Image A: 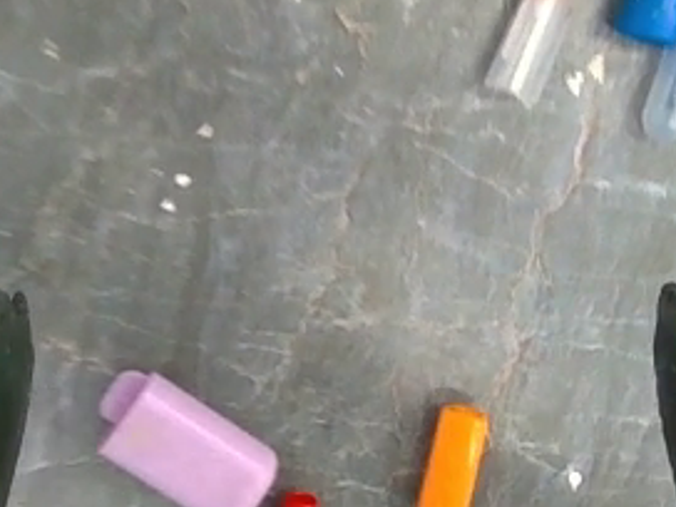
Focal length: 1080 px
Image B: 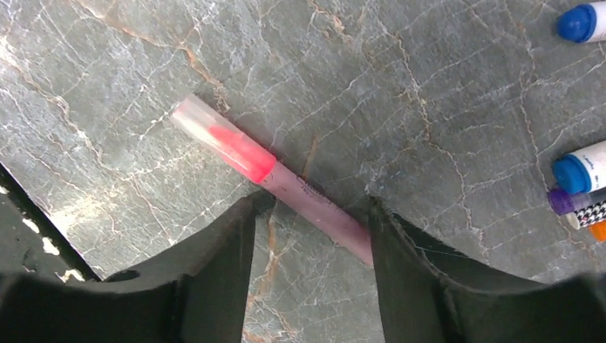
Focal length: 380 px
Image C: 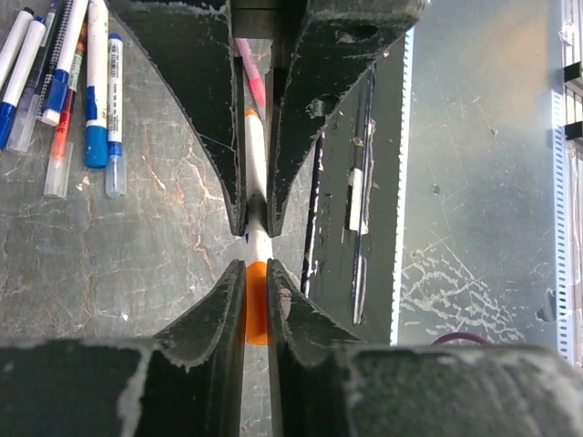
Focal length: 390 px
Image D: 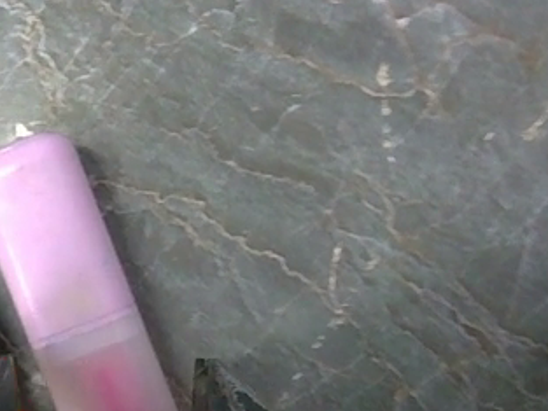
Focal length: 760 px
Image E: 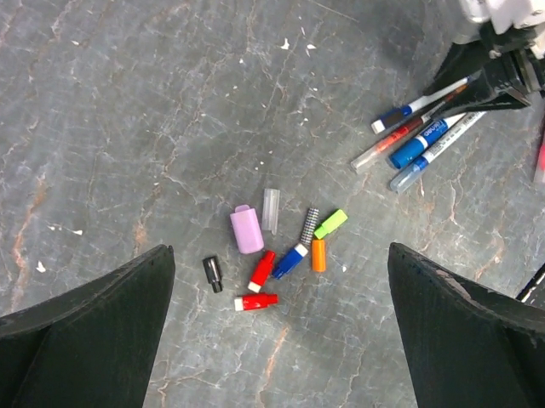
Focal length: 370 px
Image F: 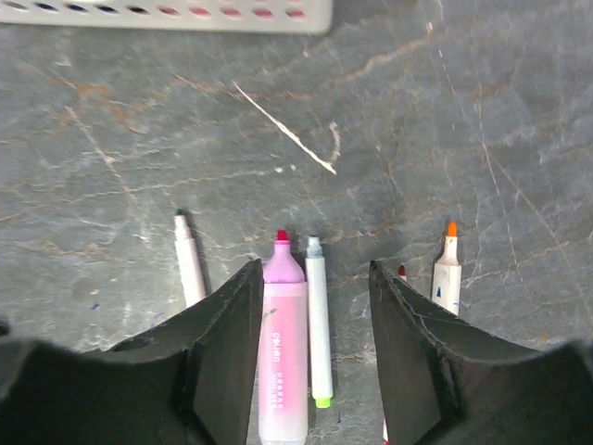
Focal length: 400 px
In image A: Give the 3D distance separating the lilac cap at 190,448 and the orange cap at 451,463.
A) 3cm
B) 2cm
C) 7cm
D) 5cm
C

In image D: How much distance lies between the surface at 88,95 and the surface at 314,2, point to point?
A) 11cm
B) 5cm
B

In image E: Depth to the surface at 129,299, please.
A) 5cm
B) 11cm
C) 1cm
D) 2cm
B

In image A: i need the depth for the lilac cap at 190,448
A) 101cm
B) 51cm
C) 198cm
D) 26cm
D

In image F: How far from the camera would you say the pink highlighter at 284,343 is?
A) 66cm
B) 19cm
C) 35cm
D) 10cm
B

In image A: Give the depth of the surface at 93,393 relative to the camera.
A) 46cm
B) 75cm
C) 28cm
C

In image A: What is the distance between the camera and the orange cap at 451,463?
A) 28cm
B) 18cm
A

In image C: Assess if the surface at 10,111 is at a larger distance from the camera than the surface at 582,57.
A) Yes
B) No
B

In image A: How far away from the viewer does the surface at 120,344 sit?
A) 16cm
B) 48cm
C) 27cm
C

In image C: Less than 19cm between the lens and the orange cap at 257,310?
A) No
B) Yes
B

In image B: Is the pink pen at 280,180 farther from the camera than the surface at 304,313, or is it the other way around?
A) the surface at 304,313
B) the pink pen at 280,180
A

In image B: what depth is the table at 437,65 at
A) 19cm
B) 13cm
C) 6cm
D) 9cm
B

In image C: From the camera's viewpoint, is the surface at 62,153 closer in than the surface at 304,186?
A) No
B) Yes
B

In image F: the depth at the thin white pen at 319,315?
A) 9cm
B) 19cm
B

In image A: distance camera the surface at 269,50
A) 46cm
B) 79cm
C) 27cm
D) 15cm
C

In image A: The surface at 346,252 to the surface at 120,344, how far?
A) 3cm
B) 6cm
B

